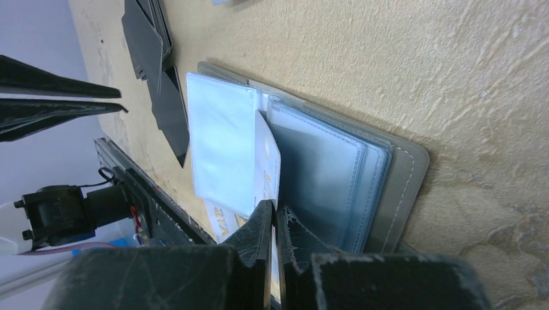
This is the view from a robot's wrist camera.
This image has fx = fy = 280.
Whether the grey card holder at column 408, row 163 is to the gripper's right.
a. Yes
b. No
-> a.
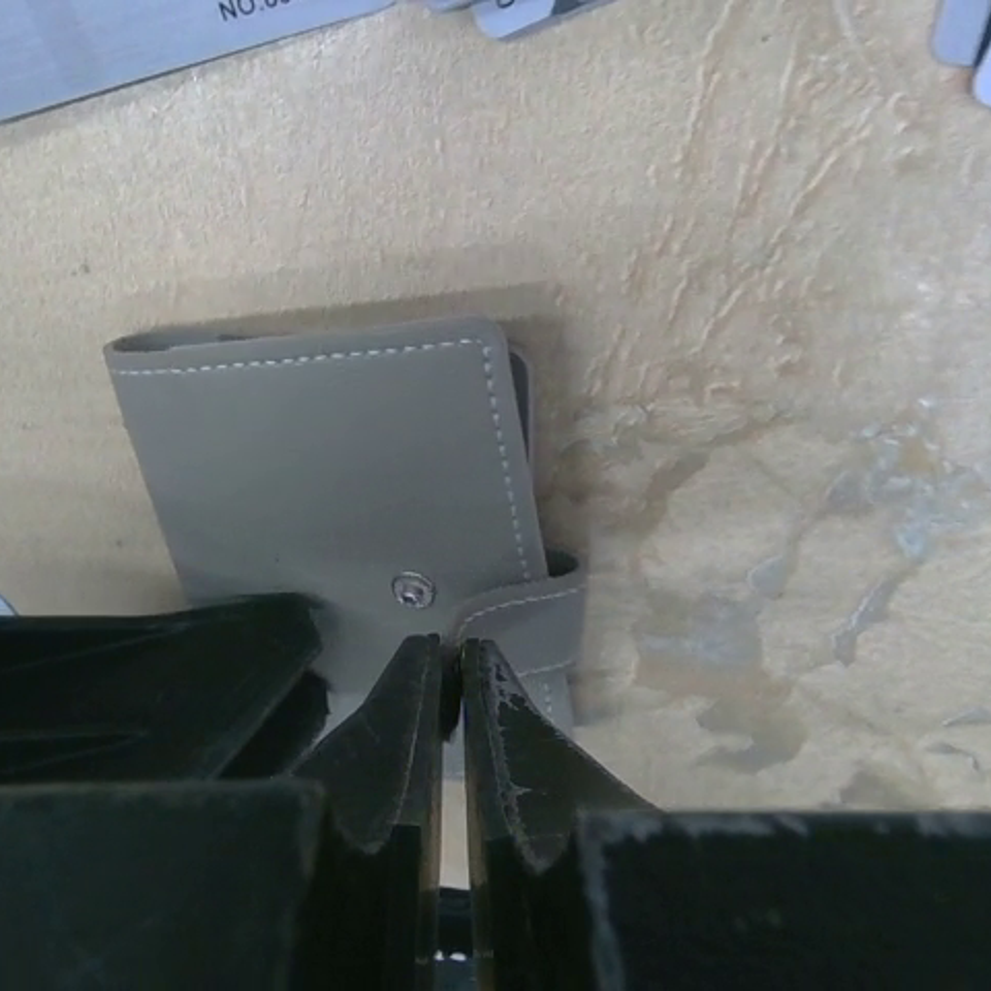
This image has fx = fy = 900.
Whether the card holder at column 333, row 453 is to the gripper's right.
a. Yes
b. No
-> b.
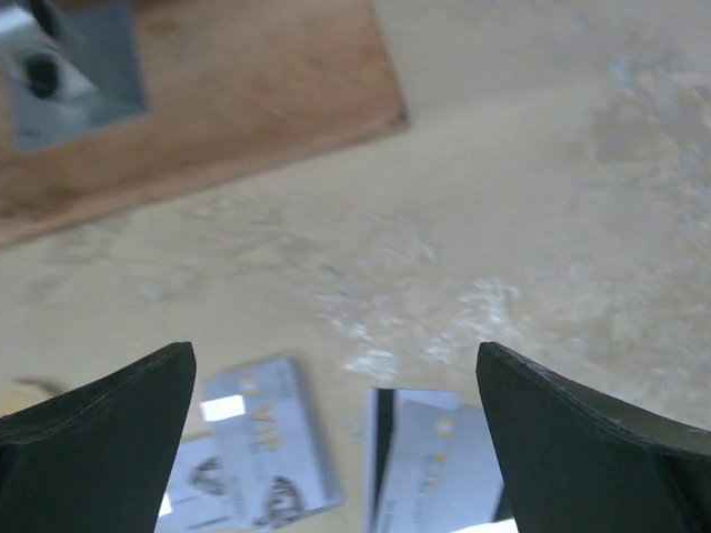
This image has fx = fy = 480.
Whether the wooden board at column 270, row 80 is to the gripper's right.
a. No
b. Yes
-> a.
